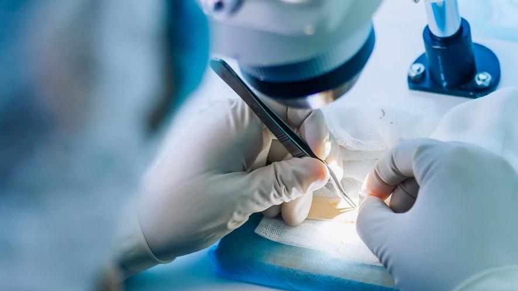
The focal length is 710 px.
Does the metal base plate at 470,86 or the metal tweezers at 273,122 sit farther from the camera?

I think the metal base plate.

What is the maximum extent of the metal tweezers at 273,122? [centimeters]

around 14.5 cm

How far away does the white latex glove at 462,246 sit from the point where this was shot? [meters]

I'd say 0.434 m.

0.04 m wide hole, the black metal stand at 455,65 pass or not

Nope.

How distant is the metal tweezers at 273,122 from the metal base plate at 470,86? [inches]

Best guess: 7.7 in.

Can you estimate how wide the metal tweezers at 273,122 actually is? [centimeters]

It measures about 1.1 cm.

